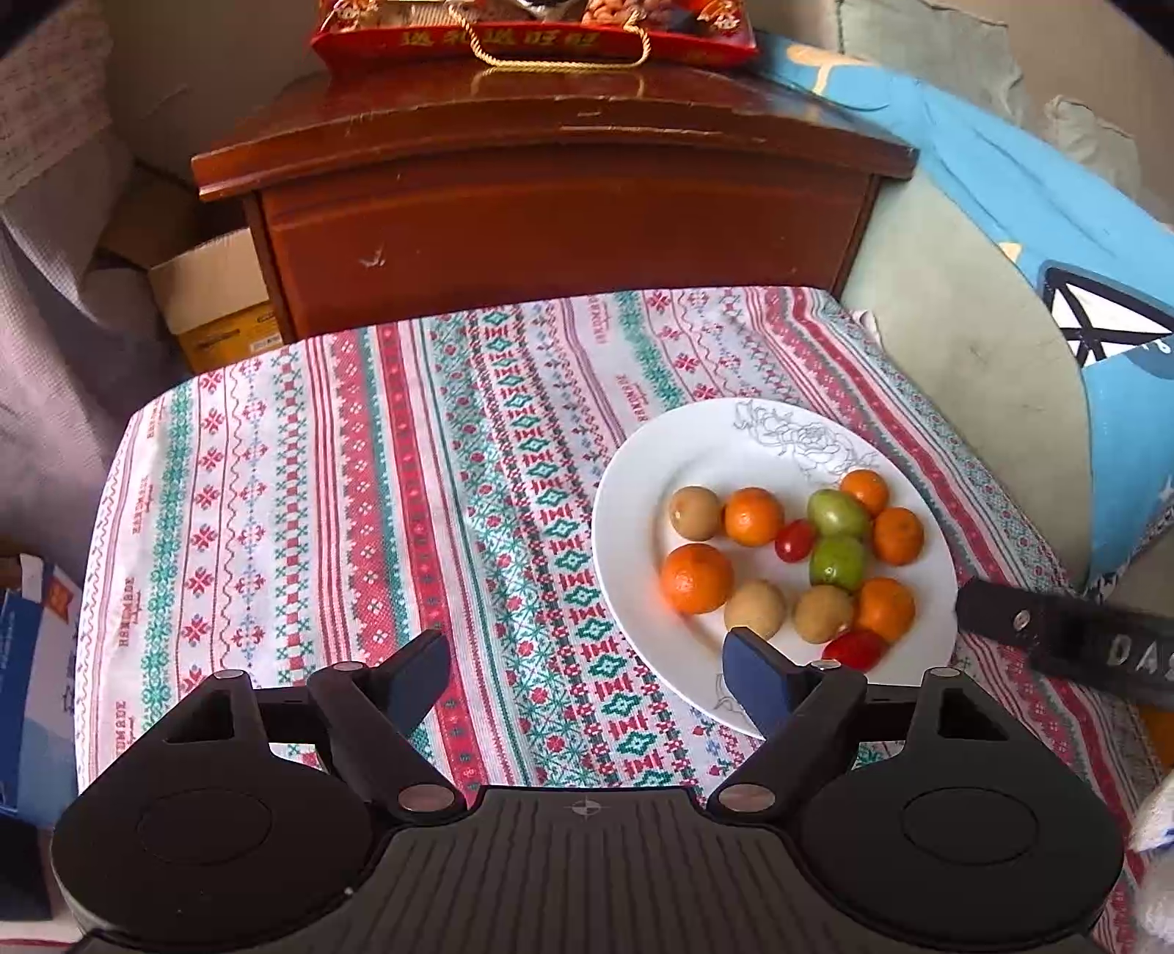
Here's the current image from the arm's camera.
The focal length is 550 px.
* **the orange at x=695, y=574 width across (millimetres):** 32
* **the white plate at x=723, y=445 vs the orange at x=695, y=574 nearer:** orange
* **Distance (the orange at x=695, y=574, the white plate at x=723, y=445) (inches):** 4.2
